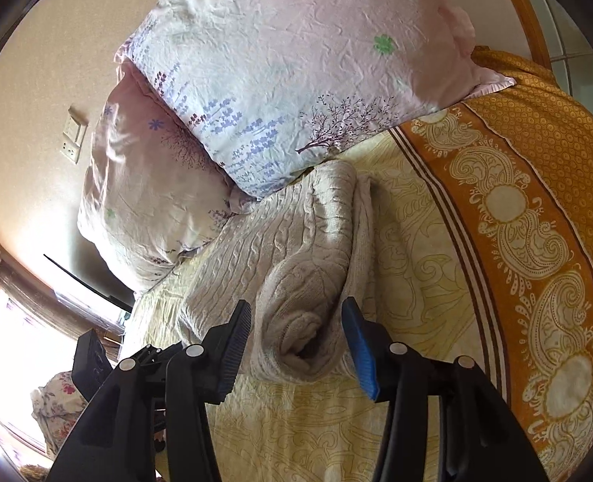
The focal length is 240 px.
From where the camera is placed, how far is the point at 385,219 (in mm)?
209

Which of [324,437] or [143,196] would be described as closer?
[324,437]

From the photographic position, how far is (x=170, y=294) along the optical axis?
476 mm

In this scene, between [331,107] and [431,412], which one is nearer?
[431,412]

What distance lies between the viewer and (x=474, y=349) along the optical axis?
105mm

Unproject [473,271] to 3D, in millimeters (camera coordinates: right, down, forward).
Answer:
(124, 21, 133)

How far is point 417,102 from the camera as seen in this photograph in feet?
0.689

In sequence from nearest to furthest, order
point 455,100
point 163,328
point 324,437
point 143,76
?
1. point 324,437
2. point 455,100
3. point 143,76
4. point 163,328

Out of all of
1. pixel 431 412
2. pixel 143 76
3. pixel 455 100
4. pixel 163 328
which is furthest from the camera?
pixel 163 328

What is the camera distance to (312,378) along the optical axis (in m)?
0.130

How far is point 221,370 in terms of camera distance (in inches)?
2.81

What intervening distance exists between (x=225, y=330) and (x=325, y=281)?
0.074 m

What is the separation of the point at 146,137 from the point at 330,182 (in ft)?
1.040

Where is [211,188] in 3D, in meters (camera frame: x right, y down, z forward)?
(-0.146, -0.090, 0.384)

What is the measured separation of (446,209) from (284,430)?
23.0 centimetres

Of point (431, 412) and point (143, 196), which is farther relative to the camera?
point (143, 196)

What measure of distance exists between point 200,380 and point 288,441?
14.2 centimetres

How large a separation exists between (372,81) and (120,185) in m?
0.426

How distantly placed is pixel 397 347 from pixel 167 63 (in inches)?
15.01

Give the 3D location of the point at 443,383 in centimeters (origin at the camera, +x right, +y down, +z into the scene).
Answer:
(5.1, 5.0, 6.0)

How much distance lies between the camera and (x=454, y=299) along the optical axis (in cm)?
13.3

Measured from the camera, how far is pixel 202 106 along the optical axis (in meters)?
0.260

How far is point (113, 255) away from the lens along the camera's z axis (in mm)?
456
